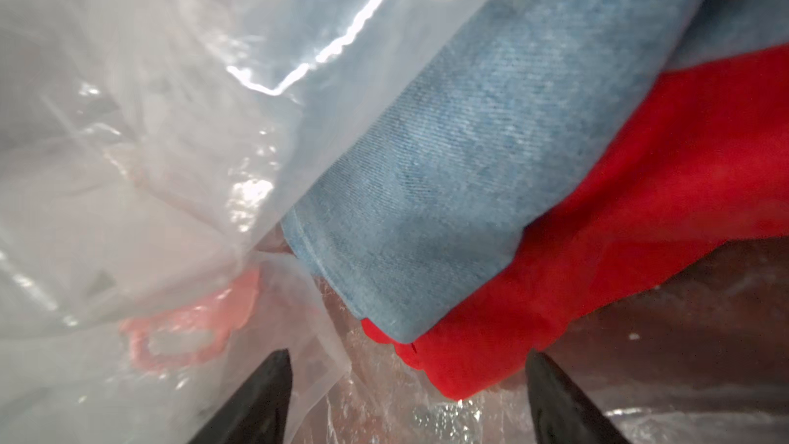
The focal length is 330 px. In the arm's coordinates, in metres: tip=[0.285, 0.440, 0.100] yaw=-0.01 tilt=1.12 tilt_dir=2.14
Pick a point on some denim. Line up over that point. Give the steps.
Denim: at (498, 142)
Where the gripper would land: (503, 356)
Gap right in the image: about 0.037 m
Gap up in the image: about 0.053 m
Image right, in the arm's axes = (cos(yaw), sin(yaw)) = (cos(-0.01), sin(-0.01)) = (1.000, -0.010)
Image up, in the arm's axes = (-sin(yaw), cos(yaw)) = (0.010, 1.000)
Move = gap right * image right + gap up * image up = 0.037 * (1.000, -0.010) + 0.053 * (0.010, 1.000) = (0.038, 0.053) m
Goal = tip + move = (0.285, 0.440) + (0.038, 0.053) = (0.323, 0.493) m
Length of the move = sqrt(0.038^2 + 0.053^2) = 0.065 m
Already lined up (within 0.02 m)? 0.065 >= 0.02, so no
